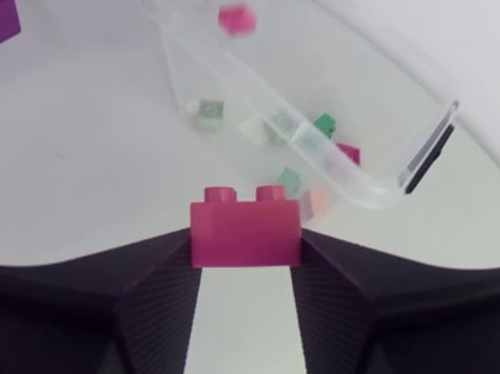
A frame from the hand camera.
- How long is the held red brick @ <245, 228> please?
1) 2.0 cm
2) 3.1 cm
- 2
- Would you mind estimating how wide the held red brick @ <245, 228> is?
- 1.9 cm
